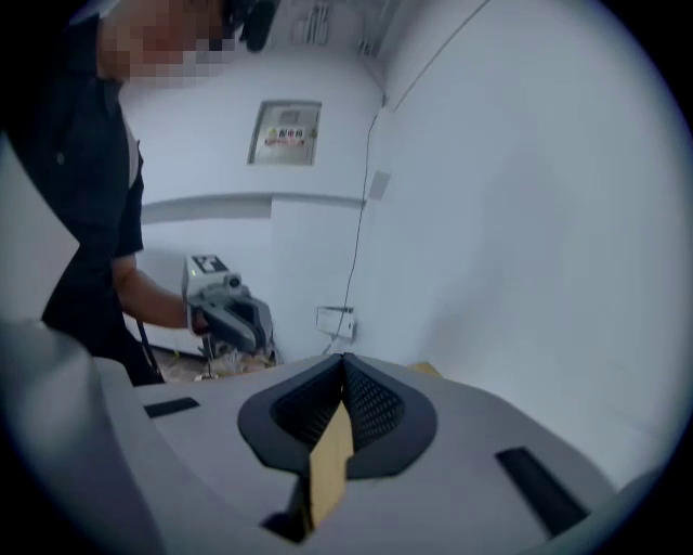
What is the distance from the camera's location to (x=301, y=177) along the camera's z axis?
990 millimetres

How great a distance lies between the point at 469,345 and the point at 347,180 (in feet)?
3.738

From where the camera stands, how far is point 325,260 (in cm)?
119.3

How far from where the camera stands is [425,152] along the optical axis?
0.614 meters

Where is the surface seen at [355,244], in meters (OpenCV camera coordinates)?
(0.054, -0.223, 1.207)

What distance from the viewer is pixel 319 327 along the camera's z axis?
1266 mm

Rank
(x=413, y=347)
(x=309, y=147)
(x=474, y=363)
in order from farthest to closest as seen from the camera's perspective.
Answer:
(x=309, y=147) → (x=413, y=347) → (x=474, y=363)

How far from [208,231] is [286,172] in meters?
0.746

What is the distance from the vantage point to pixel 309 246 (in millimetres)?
1150

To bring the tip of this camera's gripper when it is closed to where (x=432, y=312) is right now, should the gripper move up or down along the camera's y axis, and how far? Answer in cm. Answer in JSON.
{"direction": "down", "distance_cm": 10.1}

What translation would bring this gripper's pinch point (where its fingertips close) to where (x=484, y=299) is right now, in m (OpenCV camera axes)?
(0.397, 0.020, 0.281)

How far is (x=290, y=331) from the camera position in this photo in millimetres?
1248

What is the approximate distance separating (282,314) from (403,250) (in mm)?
1001

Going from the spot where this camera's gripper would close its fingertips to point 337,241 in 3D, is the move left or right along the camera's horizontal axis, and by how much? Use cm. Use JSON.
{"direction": "left", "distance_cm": 7.5}

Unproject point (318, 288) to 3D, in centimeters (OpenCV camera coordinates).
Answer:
(-22.5, 11.0, 122.6)

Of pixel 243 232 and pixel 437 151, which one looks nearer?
pixel 437 151

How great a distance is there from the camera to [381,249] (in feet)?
3.472

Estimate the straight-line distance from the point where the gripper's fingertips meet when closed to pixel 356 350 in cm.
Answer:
134.2

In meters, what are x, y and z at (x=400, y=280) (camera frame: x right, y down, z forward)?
(0.273, 0.031, 0.844)

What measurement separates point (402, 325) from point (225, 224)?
53.91 inches

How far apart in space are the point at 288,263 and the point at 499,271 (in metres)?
1.164

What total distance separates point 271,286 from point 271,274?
3.65 inches

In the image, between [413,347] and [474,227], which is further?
[413,347]

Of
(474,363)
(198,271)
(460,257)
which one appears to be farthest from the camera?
(460,257)

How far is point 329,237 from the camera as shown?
116.2 cm

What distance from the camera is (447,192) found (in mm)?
521

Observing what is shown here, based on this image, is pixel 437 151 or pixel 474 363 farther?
pixel 437 151
